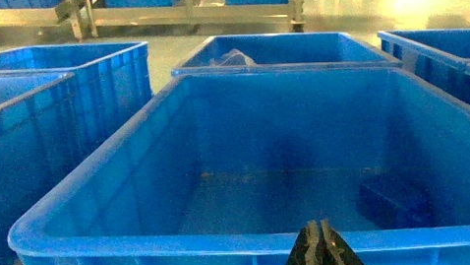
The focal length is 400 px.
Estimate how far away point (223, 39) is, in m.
1.005
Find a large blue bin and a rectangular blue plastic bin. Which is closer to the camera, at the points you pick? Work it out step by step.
Large blue bin: at (306, 53), depth ≈ 100.4 cm
Rectangular blue plastic bin: at (155, 252), depth ≈ 17.1 cm
Compare the depths: 17.1 < 100.4
Answer: rectangular blue plastic bin
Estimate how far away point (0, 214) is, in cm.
40.6
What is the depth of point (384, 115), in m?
0.572
